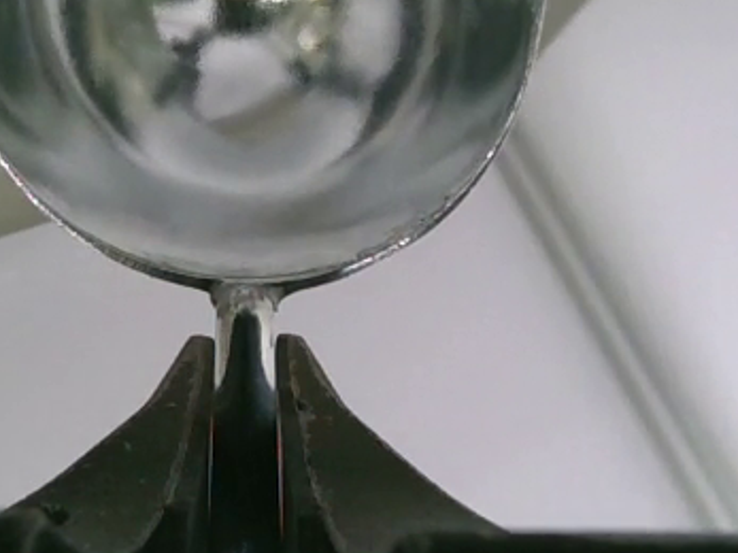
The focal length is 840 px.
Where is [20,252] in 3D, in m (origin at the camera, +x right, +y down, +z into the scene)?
(-0.244, -0.017, 0.560)

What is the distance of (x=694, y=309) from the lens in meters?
0.656

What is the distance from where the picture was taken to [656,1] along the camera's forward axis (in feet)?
1.927

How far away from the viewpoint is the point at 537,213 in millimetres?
715

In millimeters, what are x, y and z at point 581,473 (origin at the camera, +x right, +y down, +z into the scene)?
(159, 148, 659)

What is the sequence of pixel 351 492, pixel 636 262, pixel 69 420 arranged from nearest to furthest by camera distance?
pixel 351 492, pixel 69 420, pixel 636 262

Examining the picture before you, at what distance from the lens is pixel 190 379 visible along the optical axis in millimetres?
117

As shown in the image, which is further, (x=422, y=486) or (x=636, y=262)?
(x=636, y=262)

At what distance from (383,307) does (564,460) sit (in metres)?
0.178

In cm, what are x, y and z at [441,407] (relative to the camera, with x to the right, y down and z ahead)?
(5.2, 9.7, 63.8)

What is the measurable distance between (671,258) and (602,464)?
0.165 m

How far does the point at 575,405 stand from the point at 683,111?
235 mm

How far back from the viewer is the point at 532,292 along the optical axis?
69.8 centimetres

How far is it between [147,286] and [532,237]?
1.061 ft

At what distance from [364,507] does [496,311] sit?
2.000 feet

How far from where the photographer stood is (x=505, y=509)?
62.9 centimetres

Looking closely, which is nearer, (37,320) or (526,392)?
(37,320)

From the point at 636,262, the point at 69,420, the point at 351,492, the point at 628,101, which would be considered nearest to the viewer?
the point at 351,492

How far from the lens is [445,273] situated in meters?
0.678

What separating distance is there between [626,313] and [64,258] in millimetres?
445

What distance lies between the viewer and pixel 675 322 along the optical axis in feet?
2.221

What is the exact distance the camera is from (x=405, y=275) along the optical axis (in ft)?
2.182

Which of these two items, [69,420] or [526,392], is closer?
[69,420]
